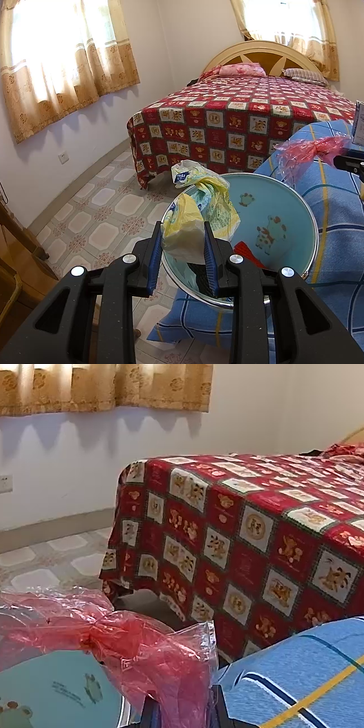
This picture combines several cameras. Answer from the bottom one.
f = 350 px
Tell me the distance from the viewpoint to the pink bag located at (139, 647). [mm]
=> About 115 millimetres.
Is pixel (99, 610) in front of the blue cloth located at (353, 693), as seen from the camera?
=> yep
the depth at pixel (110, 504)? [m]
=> 2.010 metres.
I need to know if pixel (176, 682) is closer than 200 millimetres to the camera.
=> yep
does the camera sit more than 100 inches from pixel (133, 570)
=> nope
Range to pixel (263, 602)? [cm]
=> I'd estimate 74.7 centimetres.
